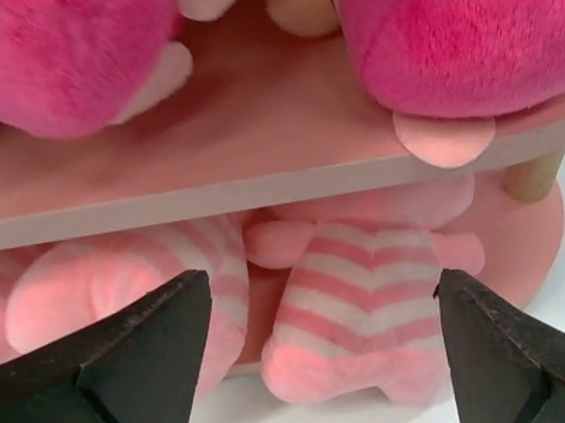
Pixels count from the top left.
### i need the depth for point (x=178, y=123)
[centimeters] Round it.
Approximately 18 centimeters

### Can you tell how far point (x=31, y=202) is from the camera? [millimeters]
Approximately 178 millimeters

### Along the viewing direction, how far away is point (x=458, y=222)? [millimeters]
Approximately 328 millimeters

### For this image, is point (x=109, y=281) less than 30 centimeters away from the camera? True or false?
True

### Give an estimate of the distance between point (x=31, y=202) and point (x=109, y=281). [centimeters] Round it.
Approximately 5 centimeters

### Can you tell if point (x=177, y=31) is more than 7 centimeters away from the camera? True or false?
True

